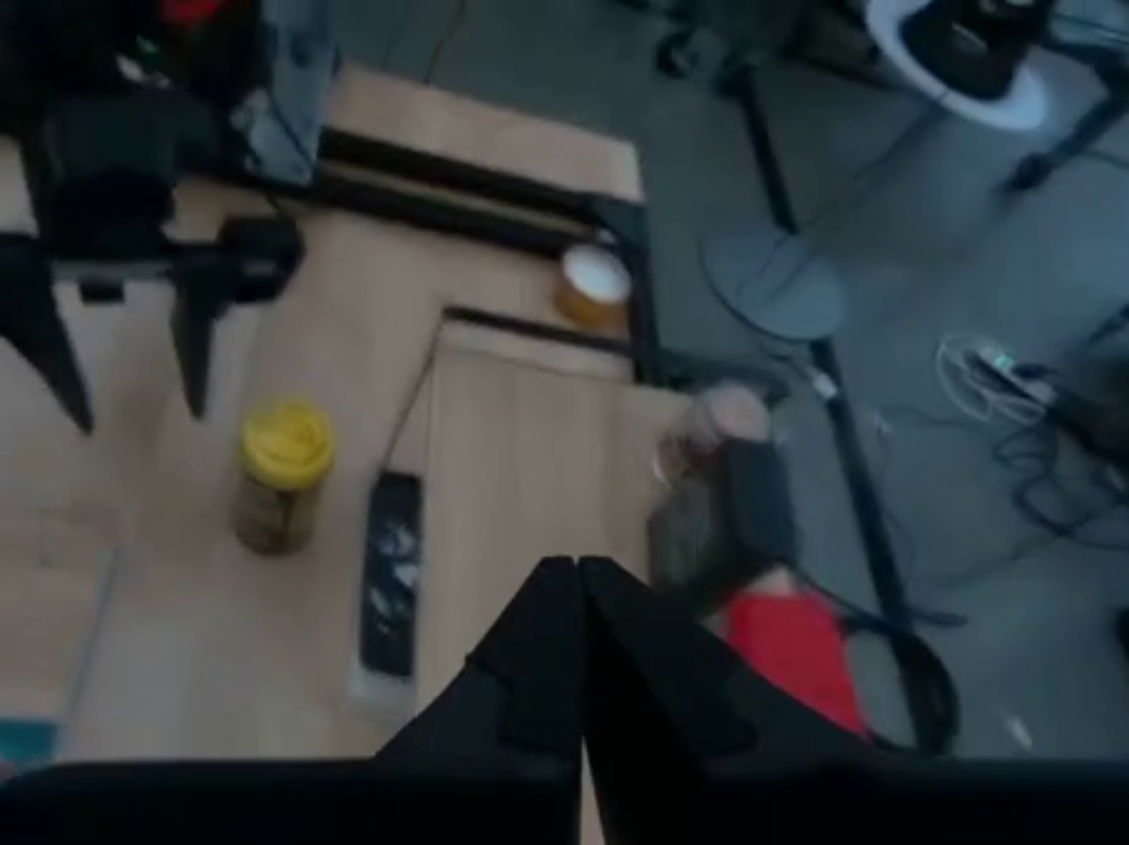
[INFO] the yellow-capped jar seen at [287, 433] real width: 4.3 centimetres.
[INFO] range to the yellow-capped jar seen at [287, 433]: 41.8 centimetres.
